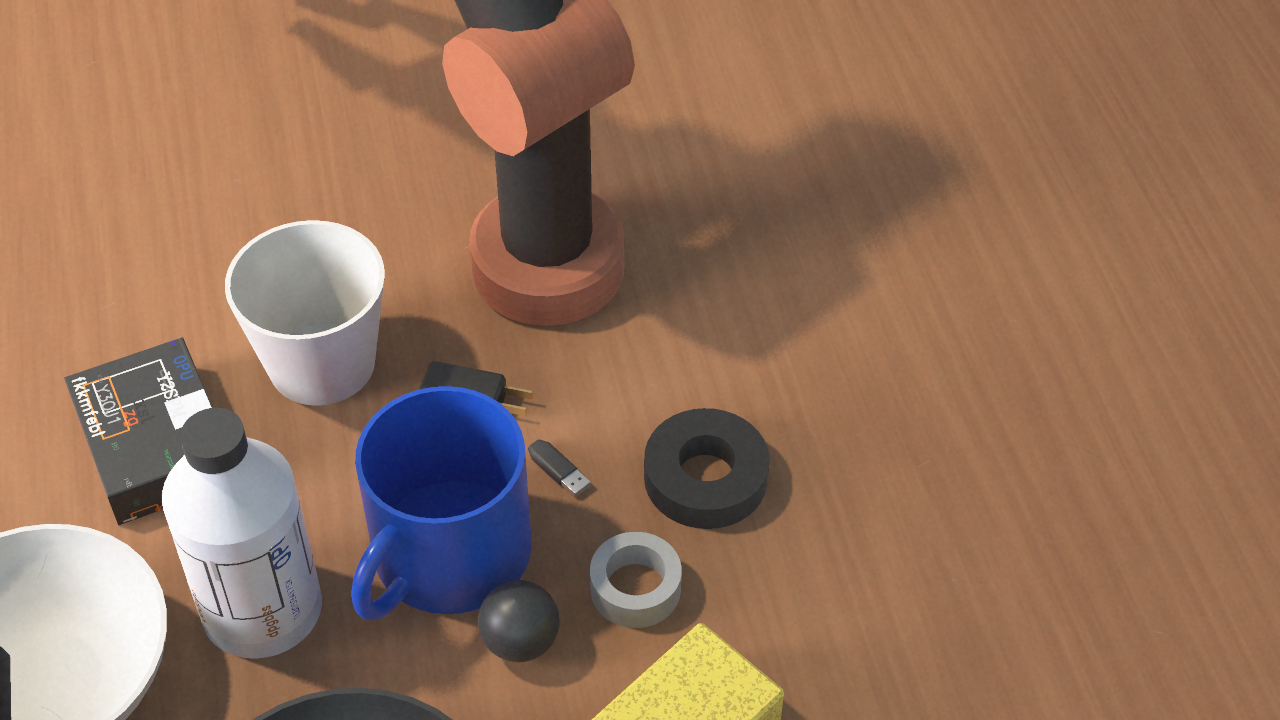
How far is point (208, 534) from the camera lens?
2.965 ft

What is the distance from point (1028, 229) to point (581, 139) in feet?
1.028

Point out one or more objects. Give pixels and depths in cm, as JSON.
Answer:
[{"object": "plug", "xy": [558, 467], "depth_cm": 105.9}]

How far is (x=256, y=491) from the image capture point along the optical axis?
2.969 ft

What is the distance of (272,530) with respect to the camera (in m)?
0.915

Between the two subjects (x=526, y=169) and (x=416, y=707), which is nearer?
(x=416, y=707)

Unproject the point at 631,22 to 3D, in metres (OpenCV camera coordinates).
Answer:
(-0.006, -0.237, 1.312)

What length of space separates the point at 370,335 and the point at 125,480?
157 millimetres

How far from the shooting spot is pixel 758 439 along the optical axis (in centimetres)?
105.9

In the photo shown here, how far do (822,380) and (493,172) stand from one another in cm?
26.7

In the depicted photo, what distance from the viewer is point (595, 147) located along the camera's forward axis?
4.047 ft

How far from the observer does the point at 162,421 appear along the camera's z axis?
105.2 cm

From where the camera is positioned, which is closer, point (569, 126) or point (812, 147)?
point (569, 126)

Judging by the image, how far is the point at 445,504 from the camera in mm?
1048

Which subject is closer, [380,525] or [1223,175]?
[380,525]

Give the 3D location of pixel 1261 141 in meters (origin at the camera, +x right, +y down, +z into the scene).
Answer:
(0.413, -0.145, 1.241)

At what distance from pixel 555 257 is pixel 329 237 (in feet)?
0.438

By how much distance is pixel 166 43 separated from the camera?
4.251 ft
